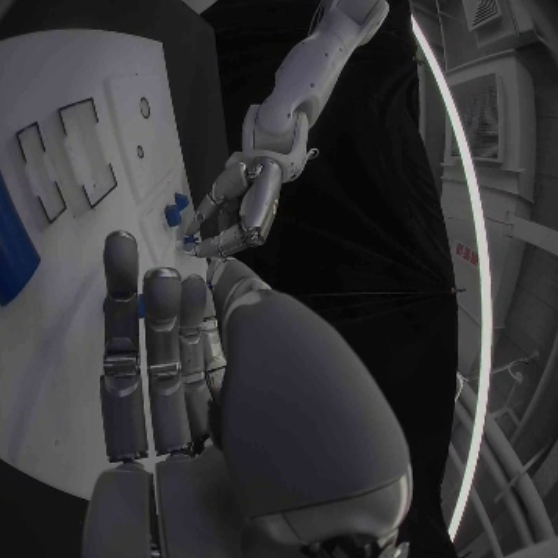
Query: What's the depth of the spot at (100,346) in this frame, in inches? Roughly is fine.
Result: 5 inches
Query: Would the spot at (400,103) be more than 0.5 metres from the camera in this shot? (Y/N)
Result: Y
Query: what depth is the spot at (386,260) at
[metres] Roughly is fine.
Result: 0.99 metres
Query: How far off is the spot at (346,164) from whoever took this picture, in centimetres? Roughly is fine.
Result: 96 centimetres
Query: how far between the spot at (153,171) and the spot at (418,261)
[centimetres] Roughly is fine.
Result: 117 centimetres
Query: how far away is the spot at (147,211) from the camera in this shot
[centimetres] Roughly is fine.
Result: 22 centimetres
